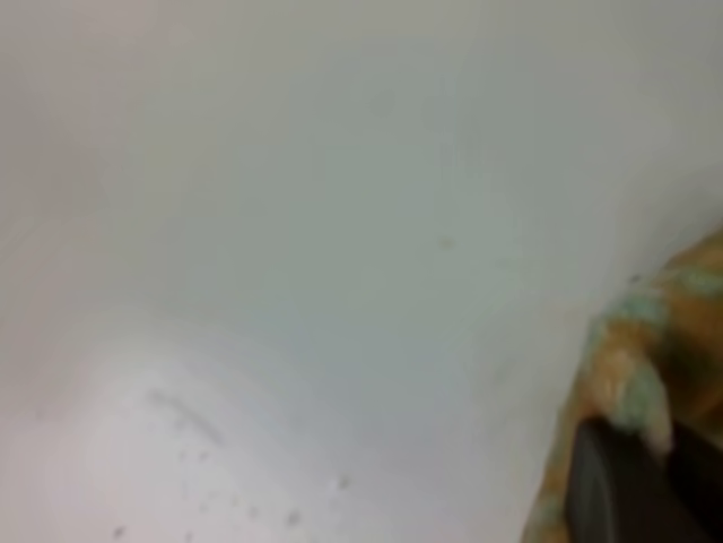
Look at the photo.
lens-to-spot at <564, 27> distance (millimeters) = 123
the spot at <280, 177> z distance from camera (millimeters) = 145
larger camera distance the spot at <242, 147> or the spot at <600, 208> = spot at <242, 147>
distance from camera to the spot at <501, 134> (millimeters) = 128
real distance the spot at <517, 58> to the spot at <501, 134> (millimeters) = 17
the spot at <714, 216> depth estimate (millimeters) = 112
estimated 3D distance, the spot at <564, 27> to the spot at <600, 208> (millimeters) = 41
